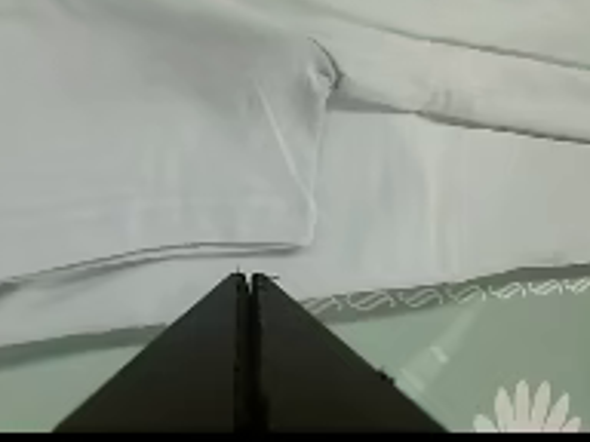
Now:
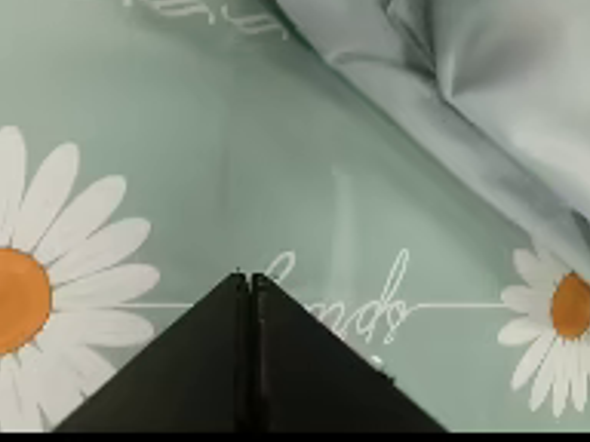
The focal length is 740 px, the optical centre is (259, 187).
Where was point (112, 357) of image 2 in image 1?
out of view
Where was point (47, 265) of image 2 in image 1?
out of view
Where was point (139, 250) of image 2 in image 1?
out of view
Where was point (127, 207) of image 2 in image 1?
out of view
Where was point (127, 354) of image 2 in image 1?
out of view
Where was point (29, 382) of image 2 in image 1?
out of view
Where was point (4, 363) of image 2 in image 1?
out of view
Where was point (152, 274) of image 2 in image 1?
out of view
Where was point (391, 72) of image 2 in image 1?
hidden
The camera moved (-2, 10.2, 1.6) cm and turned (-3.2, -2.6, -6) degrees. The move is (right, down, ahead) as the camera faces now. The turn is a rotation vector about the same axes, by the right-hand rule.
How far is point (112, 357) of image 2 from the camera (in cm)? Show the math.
Match in image 1: out of view, so can't triangulate
Estimated depth: about 28.0 cm
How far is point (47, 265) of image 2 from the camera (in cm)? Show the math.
Match in image 1: out of view, so can't triangulate
Estimated depth: about 26.7 cm
